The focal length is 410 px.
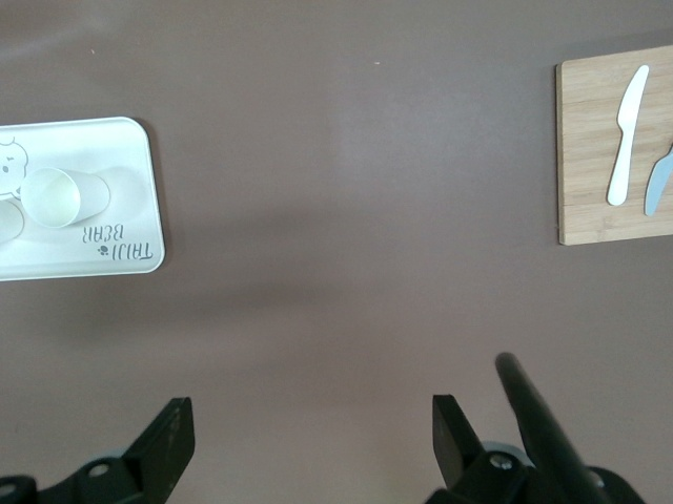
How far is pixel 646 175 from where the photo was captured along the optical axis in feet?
1.74

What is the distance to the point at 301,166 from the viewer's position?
0.56m

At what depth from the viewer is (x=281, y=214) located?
0.58 metres

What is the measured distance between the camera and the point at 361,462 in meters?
0.65

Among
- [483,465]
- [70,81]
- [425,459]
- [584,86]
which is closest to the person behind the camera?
[483,465]

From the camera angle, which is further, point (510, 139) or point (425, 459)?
point (425, 459)

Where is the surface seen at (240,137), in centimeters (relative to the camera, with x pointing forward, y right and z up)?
(55.8, -13.6, 16.1)

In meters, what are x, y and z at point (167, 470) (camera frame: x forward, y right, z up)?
(0.127, -0.054, -0.068)

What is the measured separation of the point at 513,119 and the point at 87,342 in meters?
0.71

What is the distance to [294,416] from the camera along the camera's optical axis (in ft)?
2.10

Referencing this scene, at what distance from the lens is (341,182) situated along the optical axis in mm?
564

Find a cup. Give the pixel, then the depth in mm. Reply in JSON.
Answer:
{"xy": [53, 197], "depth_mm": 539}

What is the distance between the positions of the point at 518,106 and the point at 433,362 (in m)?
0.38

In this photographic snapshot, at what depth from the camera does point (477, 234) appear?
57.0cm

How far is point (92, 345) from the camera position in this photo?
63.2cm

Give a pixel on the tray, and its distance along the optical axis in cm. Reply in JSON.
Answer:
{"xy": [116, 252], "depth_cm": 59.6}

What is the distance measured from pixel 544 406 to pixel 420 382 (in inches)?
20.29

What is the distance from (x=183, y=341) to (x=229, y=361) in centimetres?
7.7

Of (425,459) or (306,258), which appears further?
(425,459)
